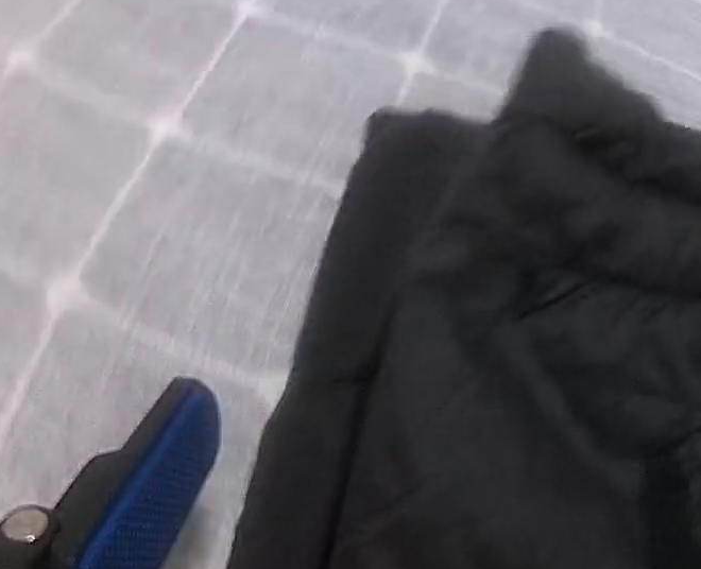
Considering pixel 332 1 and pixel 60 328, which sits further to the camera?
pixel 332 1

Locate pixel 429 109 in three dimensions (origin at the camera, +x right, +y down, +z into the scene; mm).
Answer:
(25, -57, 207)

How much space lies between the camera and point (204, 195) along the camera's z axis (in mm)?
189

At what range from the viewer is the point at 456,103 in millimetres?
217

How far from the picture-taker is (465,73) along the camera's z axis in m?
0.22

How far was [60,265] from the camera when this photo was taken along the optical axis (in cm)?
17.5

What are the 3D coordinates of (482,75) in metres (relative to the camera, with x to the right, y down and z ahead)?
(0.047, -0.076, 0.225)

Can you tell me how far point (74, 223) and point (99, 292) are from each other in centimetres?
2.4

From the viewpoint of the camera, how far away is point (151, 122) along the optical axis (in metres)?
0.20

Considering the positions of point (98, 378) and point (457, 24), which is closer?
point (98, 378)

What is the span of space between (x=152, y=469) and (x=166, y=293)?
8.5 centimetres

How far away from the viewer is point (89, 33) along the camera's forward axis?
0.21m

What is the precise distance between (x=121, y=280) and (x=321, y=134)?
0.08 meters

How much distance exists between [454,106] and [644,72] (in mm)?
93

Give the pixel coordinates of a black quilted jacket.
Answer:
[700,342]

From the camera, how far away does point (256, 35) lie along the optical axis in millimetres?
218

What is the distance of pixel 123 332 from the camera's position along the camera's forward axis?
0.557 feet
